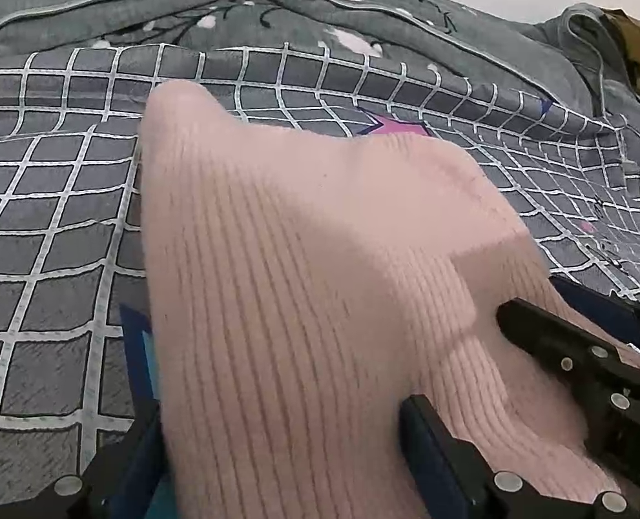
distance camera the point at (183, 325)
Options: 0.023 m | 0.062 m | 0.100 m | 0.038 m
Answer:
0.100 m
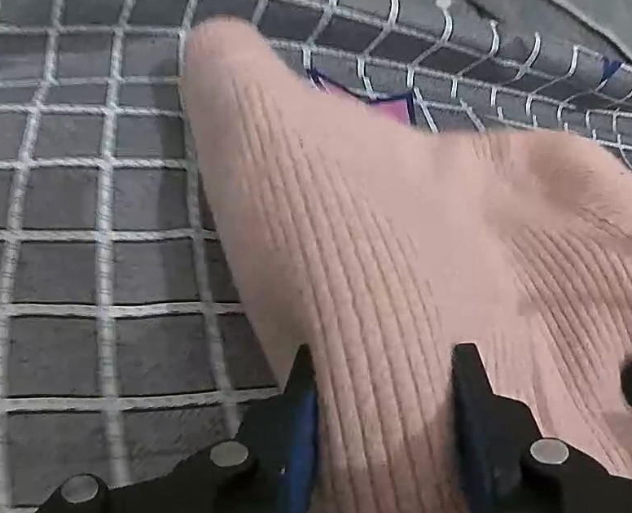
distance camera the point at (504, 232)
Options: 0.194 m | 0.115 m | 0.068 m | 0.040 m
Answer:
0.194 m
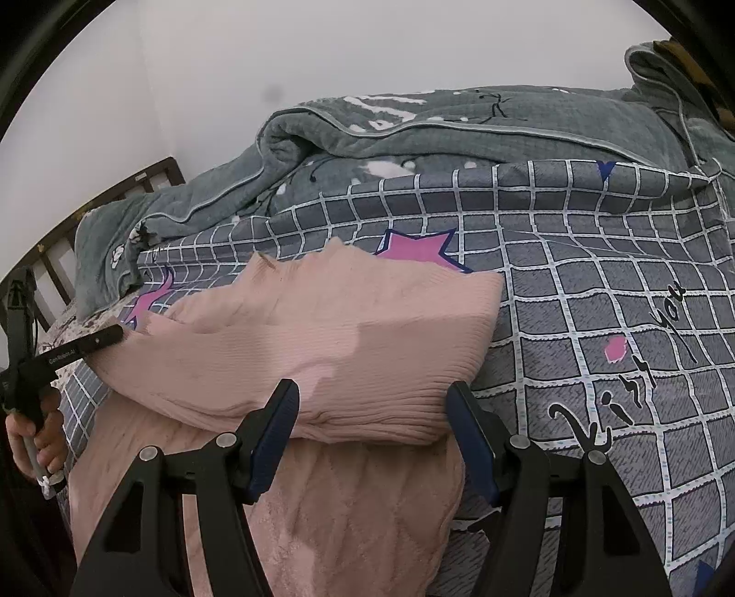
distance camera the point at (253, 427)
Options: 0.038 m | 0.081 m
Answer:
0.081 m
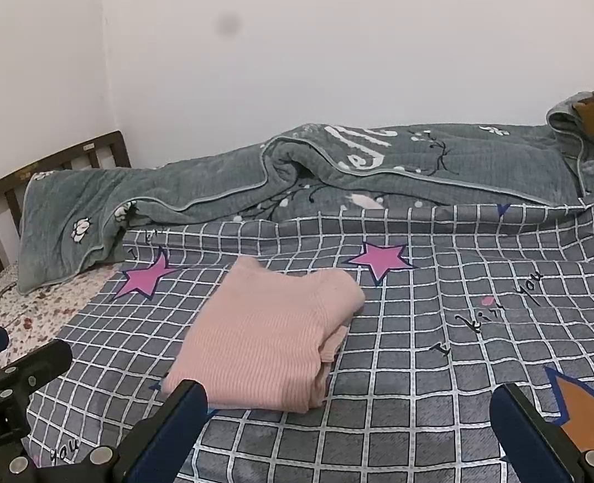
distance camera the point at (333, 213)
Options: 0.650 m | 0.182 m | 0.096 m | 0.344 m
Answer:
0.650 m
